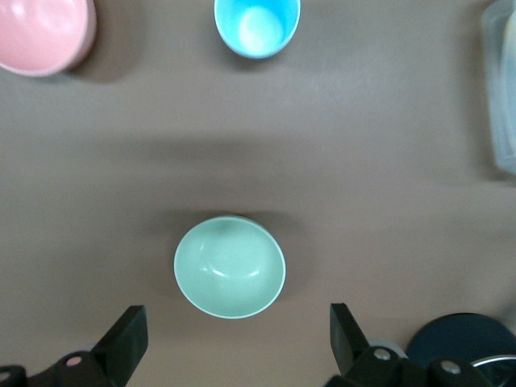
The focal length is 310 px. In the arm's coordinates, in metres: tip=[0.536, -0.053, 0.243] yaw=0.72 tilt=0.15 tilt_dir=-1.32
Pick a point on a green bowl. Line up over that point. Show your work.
Green bowl: at (230, 270)
Going straight down, the gripper lands at: (262, 194)
Offset right in the picture ≈ -0.045 m
Offset up in the picture ≈ -0.104 m
Picture right, in the arm's axes = (cos(yaw), sin(yaw)) = (cos(0.72), sin(0.72)) = (0.752, 0.659)
Picture up, in the arm's axes = (-sin(yaw), cos(yaw)) = (-0.659, 0.752)
Move = offset right · picture right + offset up · picture up = -0.045 · (0.752, 0.659) + (-0.104) · (-0.659, 0.752) = (0.035, -0.108) m
New position = tip + move = (0.536, -0.053) + (0.035, -0.108) = (0.571, -0.161) m
Length of the move = √(0.035² + (-0.108)²) = 0.114 m
Lined up to begin with (within 0.02 m)? 0.114 ≥ 0.02, so no
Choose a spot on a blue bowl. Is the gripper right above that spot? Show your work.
Blue bowl: at (256, 28)
Going straight down, the gripper lands at: (262, 194)
Offset right in the picture ≈ -0.003 m
Offset up in the picture ≈ 0.193 m
Picture right, in the arm's axes = (cos(yaw), sin(yaw)) = (cos(0.72), sin(0.72)) = (0.752, 0.659)
Picture up, in the arm's axes = (-sin(yaw), cos(yaw)) = (-0.659, 0.752)
Move = offset right · picture right + offset up · picture up = -0.003 · (0.752, 0.659) + 0.193 · (-0.659, 0.752) = (-0.129, 0.143) m
New position = tip + move = (0.536, -0.053) + (-0.129, 0.143) = (0.407, 0.090) m
Length of the move = √((-0.129)² + 0.143²) = 0.193 m
Lined up (within 0.02 m)? 0.193 ≥ 0.02, so no
